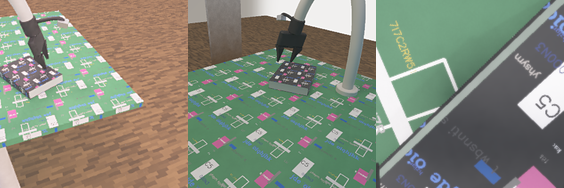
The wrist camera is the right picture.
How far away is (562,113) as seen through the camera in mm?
197

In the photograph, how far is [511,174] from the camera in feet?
0.675

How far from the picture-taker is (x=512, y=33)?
8.86 inches

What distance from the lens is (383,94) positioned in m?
0.238
